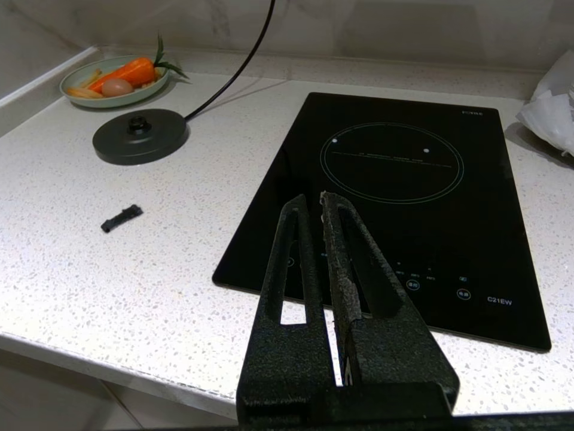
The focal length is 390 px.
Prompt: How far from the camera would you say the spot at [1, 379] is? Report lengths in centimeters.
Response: 56.0 cm

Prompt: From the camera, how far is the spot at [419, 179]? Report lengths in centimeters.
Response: 49.1 cm

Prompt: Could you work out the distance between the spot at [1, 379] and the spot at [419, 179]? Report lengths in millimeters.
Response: 657 mm

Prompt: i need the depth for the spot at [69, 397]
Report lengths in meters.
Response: 0.524 m

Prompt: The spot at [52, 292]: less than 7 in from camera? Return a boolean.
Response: False

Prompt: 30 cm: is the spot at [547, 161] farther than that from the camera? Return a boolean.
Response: True

